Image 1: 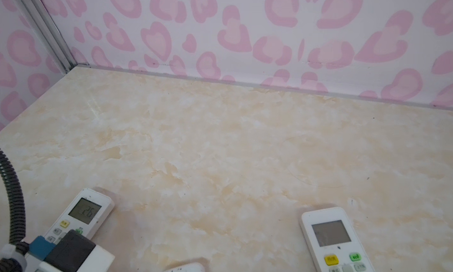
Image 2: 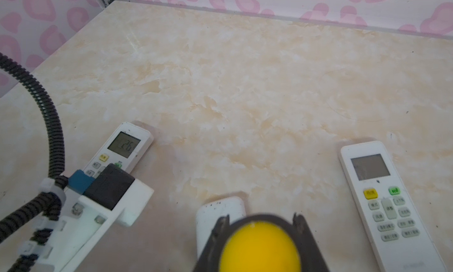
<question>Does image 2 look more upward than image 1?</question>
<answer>no</answer>
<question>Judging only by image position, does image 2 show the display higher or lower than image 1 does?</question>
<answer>higher</answer>
